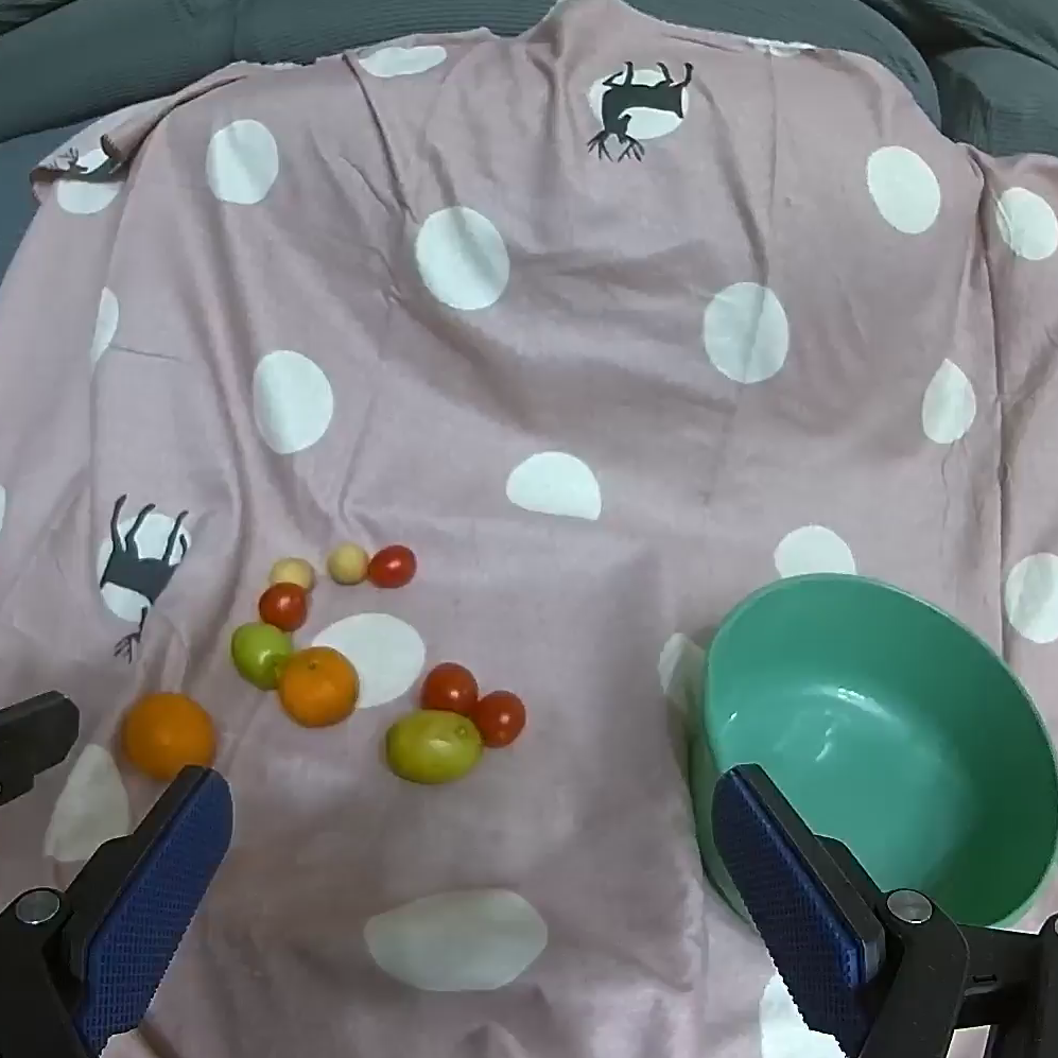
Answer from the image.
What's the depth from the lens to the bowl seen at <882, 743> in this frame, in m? 0.323 m
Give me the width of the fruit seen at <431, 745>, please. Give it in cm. 4.7 cm
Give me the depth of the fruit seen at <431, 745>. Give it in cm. 29.9 cm
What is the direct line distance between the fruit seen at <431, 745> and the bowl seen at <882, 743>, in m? 0.262 m
